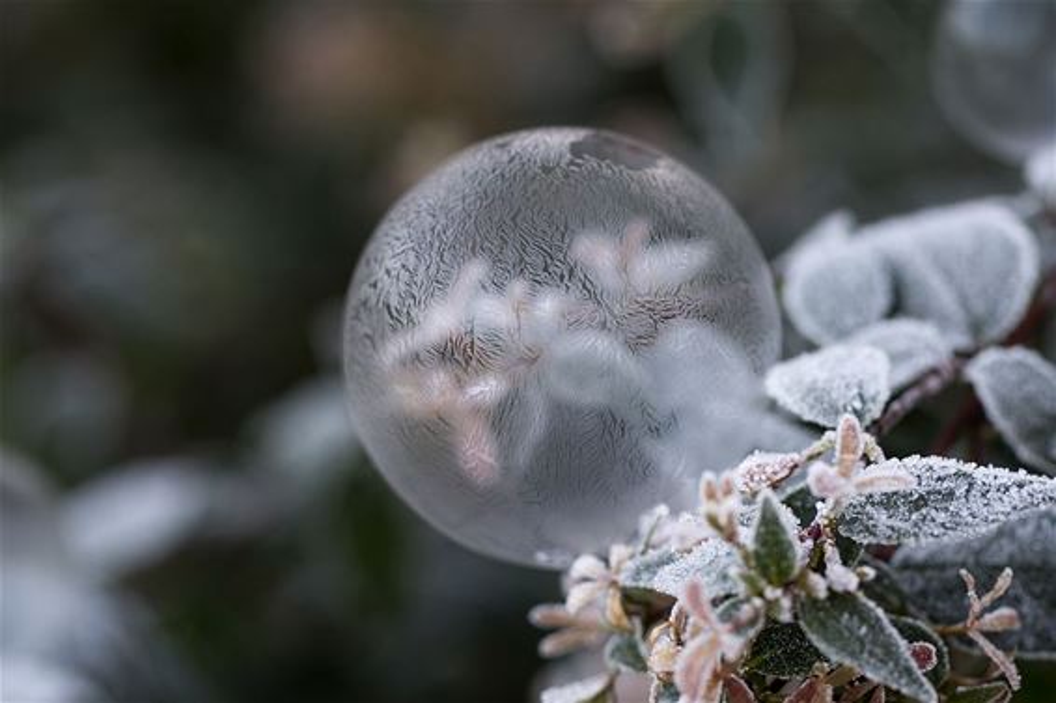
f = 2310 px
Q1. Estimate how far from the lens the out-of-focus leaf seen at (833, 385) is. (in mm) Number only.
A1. 329

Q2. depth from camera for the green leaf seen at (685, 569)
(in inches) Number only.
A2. 11.8

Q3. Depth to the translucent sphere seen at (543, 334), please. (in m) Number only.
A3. 0.318

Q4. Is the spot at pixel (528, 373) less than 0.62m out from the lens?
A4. yes

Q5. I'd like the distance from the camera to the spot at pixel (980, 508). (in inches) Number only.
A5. 11.7

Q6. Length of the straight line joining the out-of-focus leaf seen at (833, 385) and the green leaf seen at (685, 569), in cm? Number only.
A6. 4.4

